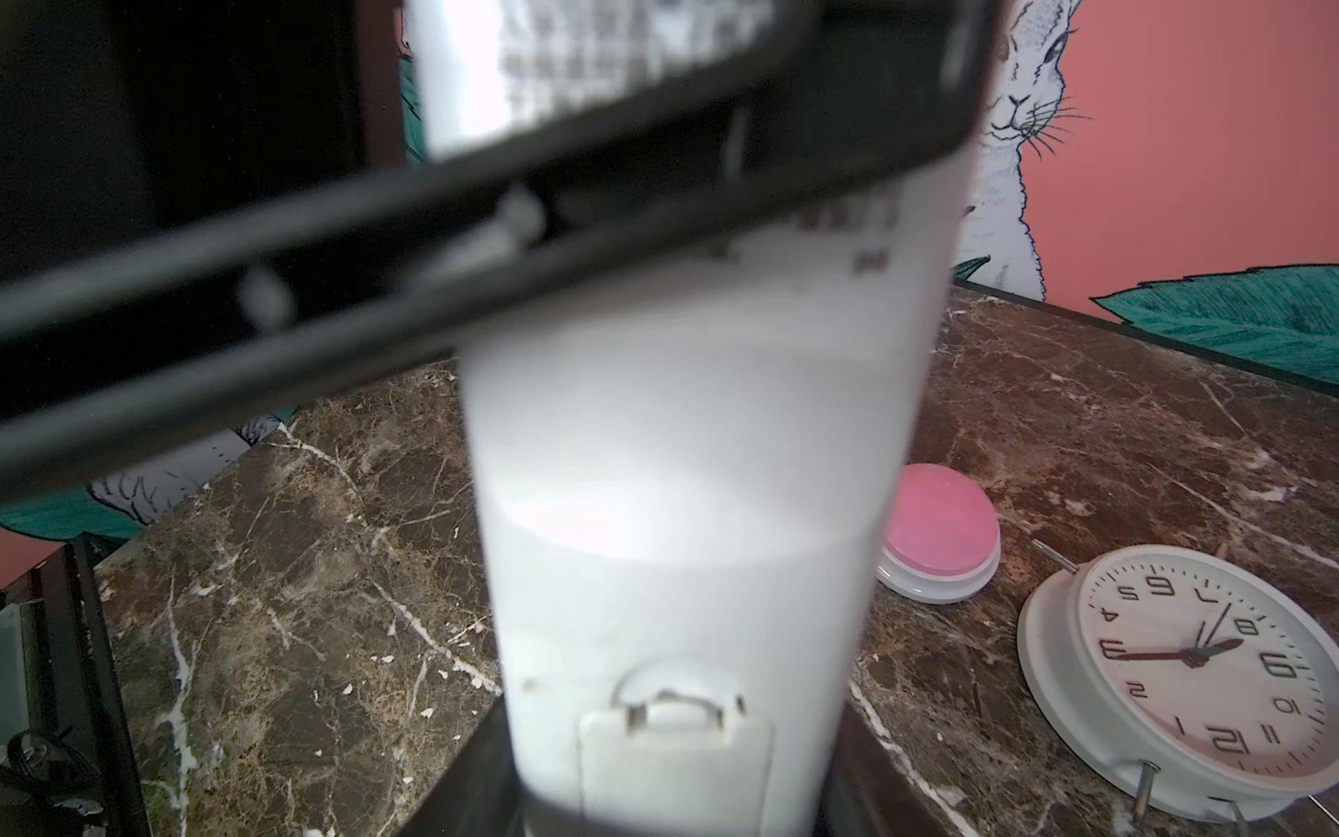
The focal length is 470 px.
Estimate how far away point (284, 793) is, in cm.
30.6
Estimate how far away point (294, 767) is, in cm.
31.4
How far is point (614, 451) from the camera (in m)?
0.044
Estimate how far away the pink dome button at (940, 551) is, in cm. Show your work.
Physical span ≈ 7.9 cm
Opposite edges: (927, 601), (961, 474)
Span in the image = √((961 − 927)² + (601 − 474)²) = 131 px
Distance from the camera = focal length × physical span / span in the image = 470 × 7.9 / 131 = 28.3 cm
